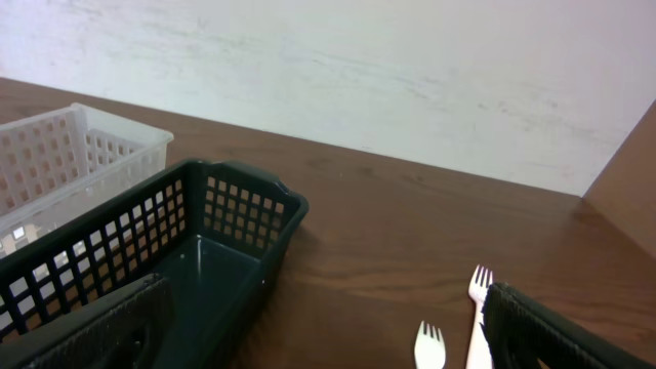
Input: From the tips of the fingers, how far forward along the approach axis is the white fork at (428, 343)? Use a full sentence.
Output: The white fork at (428, 343) lies ahead of the gripper tips, along the gripper axis, by 13.6 centimeters.
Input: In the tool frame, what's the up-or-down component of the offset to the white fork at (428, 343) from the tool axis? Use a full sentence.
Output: On the wrist cam picture, the white fork at (428, 343) is away from where the fingers aim, vertically, by 17.9 centimeters down.
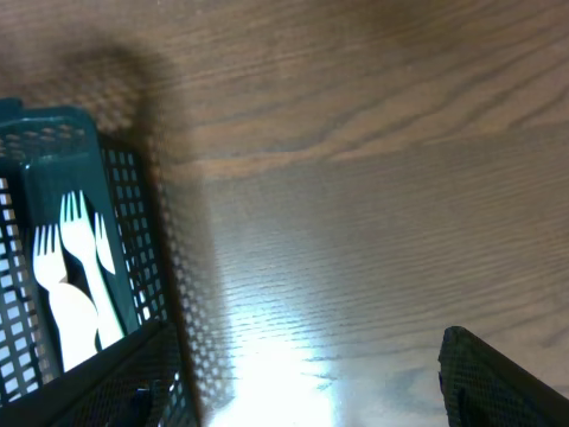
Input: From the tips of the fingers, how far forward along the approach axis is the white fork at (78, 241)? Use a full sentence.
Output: The white fork at (78, 241) lies ahead of the gripper tips, along the gripper axis, by 19.5 centimeters.
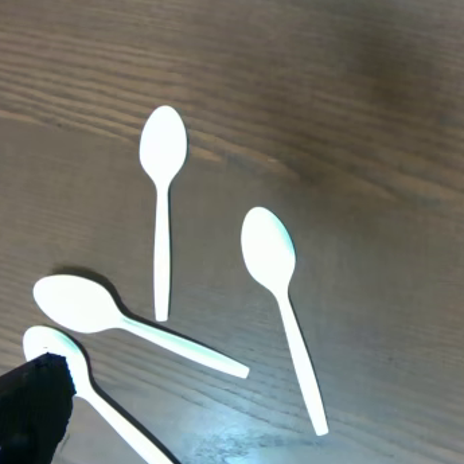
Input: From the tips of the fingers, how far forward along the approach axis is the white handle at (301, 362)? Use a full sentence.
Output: The white handle at (301, 362) lies ahead of the gripper tips, along the gripper axis, by 16.8 centimeters.
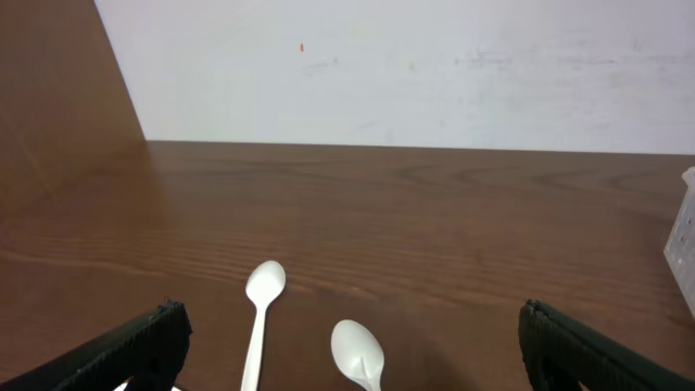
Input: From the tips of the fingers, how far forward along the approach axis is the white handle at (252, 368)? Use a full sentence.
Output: The white handle at (252, 368) lies ahead of the gripper tips, along the gripper axis, by 11.2 centimeters.
